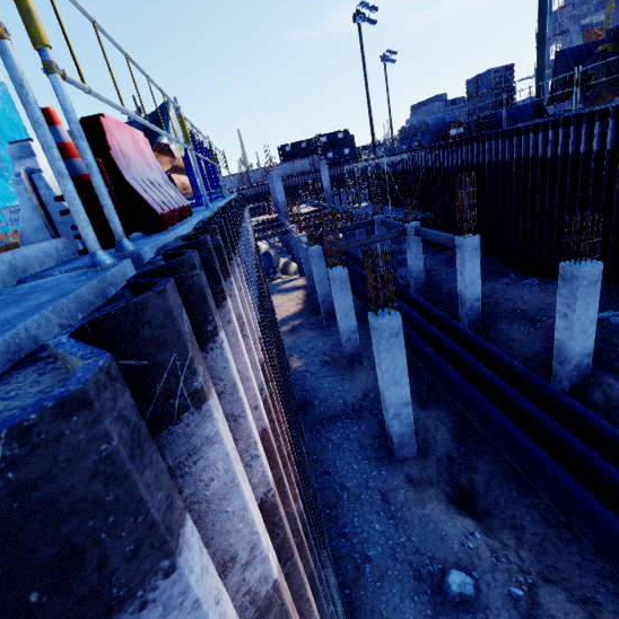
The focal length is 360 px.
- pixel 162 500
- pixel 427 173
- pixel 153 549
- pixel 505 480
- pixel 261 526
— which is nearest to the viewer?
pixel 153 549

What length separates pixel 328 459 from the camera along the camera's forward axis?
33.7 ft

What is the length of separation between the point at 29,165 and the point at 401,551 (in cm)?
877

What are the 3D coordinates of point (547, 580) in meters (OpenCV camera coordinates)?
(4.57, 5.21, 6.72)

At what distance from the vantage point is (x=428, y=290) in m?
19.9

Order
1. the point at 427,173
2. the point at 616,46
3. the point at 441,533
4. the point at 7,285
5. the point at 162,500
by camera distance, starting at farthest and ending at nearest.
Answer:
the point at 427,173 → the point at 616,46 → the point at 441,533 → the point at 7,285 → the point at 162,500

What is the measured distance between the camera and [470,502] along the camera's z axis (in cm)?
918

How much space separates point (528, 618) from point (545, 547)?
6.03 ft

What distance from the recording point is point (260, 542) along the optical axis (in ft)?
4.15

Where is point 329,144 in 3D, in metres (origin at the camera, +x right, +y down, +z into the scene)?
(3.29, -27.78, 62.79)

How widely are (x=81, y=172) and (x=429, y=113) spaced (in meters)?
32.9

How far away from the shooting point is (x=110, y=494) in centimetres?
50

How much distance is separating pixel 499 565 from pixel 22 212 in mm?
9359

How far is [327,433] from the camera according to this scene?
37.2 ft

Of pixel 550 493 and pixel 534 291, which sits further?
pixel 534 291

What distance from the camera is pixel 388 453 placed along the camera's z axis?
10013 mm

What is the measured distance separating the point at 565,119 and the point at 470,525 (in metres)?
14.1

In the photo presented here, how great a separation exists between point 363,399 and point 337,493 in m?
3.92

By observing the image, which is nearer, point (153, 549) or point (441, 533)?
point (153, 549)

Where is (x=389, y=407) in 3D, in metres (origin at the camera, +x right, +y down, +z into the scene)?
(2.03, 2.50, 9.12)

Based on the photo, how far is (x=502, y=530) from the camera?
26.3 ft

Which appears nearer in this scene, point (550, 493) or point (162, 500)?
point (162, 500)

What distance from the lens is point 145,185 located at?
2.93 meters
